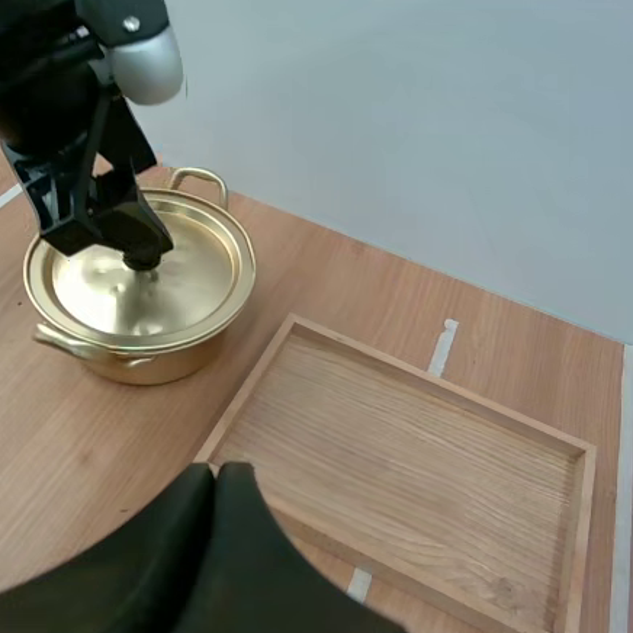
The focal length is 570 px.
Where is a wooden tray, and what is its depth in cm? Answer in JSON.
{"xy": [444, 492], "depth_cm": 39.9}
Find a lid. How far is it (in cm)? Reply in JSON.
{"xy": [112, 307], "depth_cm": 39.0}
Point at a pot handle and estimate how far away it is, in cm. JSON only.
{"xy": [180, 173], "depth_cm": 47.3}
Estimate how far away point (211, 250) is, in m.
0.44
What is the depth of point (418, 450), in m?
0.42
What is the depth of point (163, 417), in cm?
42.1
